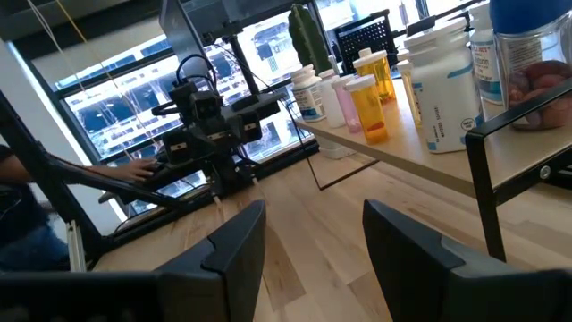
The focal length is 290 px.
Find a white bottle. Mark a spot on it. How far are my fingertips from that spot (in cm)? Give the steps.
Where the fingertips would meet: at (318, 210), depth ≈ 10.9 cm
White bottle: at (445, 89), depth ≈ 18.4 cm
Forward = object depth − fingertip depth = 18.4 − 10.9 = 7.5 cm
Right of the fingertips ≈ 8.8 cm
Down from the fingertips ≈ -6.4 cm
Total distance = √(forward² + right² + down²) = √(7.5² + 8.8² + (-6.4)²) = 13.2 cm
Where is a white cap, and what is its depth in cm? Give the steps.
Location: (364, 81)
Opposite edges: (346, 88), (374, 78)
Size in pixels = √((374 − 346)² + (88 − 78)²) = 30 px
Real size ≈ 2.6 cm
Distance = focal length × real size / size in pixels = 290 × 2.6 / 30 = 25.1 cm
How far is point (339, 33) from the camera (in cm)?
233.4
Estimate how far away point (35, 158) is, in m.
0.615
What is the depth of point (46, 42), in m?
3.063
